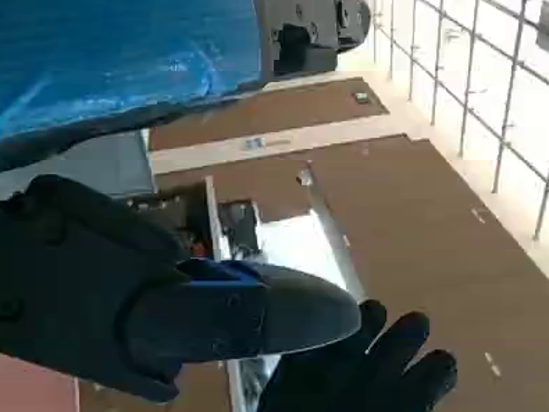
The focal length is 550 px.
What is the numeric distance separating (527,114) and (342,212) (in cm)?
138.3

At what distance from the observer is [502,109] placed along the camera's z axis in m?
3.715

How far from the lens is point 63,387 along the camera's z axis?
36.5 centimetres

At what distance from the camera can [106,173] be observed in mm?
1070

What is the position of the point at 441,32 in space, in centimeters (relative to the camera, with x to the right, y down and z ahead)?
(129.8, -134.7, 422.4)

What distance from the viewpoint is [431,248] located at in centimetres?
299.5

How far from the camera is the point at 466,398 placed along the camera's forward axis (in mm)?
2252

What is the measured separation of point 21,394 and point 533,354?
2.515 meters

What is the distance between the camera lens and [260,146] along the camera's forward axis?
3939 millimetres

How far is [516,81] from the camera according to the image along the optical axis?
353.6cm

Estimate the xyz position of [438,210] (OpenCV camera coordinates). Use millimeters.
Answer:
(986, 29, 3269)

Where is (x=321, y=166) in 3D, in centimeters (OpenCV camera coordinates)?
(31.8, -26.7, 367.1)

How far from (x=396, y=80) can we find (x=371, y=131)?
1077 millimetres

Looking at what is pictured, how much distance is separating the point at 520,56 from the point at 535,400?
2182 mm

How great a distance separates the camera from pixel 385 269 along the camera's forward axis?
9.471 feet

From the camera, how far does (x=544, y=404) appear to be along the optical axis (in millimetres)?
2223

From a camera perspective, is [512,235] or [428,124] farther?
[428,124]

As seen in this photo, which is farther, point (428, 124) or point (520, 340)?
point (428, 124)

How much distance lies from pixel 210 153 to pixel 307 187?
782 millimetres

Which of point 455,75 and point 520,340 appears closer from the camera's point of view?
point 520,340

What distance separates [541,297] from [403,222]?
841 mm
